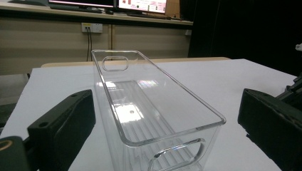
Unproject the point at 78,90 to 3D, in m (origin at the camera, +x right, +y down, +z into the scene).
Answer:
(-0.145, 0.010, 0.306)

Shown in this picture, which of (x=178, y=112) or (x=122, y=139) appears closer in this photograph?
(x=122, y=139)

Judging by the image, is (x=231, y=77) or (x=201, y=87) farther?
(x=231, y=77)

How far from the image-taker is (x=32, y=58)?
123.9 centimetres

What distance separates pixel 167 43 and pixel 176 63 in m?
1.33

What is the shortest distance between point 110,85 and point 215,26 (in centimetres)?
149.4

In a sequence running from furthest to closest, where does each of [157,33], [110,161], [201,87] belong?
[157,33]
[201,87]
[110,161]

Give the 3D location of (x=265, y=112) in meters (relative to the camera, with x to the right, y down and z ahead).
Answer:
(0.055, 0.013, 0.072)

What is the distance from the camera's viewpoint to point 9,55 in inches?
45.80

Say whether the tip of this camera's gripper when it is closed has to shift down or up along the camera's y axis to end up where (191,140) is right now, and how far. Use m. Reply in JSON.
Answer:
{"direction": "down", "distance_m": 0.041}

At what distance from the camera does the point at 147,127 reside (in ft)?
0.75

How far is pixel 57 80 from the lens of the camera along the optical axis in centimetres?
33.6

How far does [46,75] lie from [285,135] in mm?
416

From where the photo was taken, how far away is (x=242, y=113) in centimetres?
8.9

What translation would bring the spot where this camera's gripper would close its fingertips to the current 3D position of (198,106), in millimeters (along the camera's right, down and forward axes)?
(43, 17, 60)

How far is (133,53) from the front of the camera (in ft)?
1.08

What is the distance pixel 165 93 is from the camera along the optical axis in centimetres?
23.9

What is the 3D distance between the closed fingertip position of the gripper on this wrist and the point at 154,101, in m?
0.17

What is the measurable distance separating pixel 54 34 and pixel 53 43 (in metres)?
0.08

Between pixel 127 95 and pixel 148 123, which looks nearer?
pixel 148 123

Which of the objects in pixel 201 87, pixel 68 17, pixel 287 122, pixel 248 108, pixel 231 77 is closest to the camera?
pixel 287 122

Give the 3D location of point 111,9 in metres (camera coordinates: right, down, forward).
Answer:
(-0.426, -0.830, 1.669)

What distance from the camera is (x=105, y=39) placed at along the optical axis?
57.12 inches

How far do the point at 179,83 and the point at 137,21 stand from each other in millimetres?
1185

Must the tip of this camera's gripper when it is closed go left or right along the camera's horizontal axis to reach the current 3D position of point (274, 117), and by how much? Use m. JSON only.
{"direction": "right", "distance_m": 0.044}

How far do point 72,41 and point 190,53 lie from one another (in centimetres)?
111.1

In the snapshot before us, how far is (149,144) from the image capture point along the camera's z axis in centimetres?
10.9
